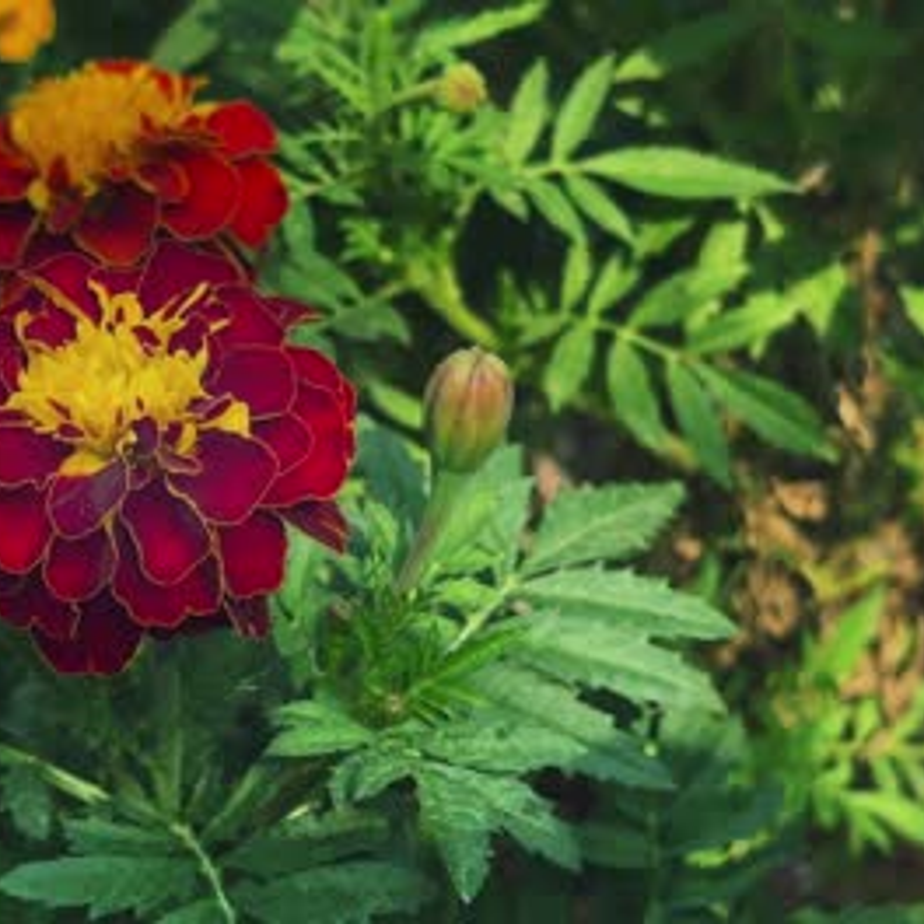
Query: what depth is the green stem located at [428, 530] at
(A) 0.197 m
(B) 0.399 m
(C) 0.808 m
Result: B
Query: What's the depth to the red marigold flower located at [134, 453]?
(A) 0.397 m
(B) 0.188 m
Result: A
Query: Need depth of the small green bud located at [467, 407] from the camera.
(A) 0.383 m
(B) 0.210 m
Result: A
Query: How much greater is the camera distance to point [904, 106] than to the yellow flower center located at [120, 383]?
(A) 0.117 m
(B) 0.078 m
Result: A
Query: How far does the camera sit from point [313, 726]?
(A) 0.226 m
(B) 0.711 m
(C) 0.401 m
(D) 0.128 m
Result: C
